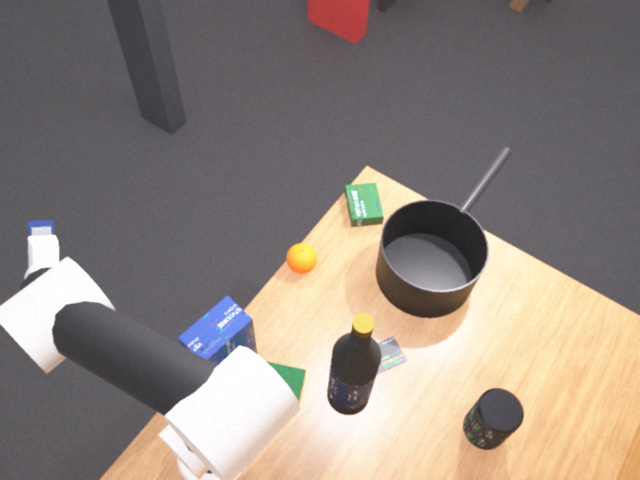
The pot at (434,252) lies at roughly 49.8 inches from the camera.
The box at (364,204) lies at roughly 50.8 inches from the camera.
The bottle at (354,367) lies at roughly 36.0 inches from the camera.
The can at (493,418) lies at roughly 38.5 inches from the camera.
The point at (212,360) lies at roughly 38.1 inches from the camera.
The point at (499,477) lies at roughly 40.8 inches from the camera.
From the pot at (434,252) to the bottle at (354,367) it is 16.8 inches.
